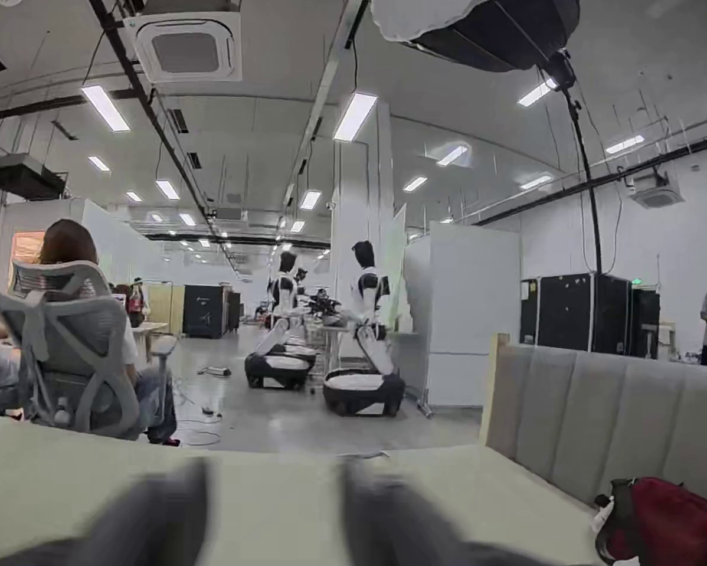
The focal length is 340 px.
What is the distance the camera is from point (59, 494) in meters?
0.39

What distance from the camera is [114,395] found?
35.10 inches

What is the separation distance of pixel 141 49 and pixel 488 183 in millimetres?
7630

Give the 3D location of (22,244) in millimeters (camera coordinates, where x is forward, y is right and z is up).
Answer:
(4525, -6671, 1019)

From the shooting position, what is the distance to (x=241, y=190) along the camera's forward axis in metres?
8.59

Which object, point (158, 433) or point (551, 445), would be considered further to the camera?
point (158, 433)

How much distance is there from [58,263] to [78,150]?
25.678 feet

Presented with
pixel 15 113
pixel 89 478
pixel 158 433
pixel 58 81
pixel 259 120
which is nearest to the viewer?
pixel 89 478

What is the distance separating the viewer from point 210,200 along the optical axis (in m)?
8.47

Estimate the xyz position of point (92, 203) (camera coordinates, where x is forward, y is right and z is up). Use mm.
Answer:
(5354, -5243, 1817)

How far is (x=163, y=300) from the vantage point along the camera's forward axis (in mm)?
6495

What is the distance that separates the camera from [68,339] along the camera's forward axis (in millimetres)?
715

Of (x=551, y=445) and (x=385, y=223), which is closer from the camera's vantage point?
(x=551, y=445)

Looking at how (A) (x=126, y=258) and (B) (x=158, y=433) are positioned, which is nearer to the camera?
(B) (x=158, y=433)

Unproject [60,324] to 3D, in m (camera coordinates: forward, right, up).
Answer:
(0.685, -0.812, -0.103)

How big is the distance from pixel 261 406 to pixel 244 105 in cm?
571.1

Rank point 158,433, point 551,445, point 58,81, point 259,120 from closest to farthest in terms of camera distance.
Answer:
point 551,445 → point 158,433 → point 58,81 → point 259,120

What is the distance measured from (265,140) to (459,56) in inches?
270.47

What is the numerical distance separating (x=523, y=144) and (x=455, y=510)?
27.607 ft

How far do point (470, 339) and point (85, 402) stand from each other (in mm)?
2993

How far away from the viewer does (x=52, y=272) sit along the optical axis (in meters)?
0.67

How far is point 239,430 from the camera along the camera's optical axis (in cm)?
209.1

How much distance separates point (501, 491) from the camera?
0.68 m
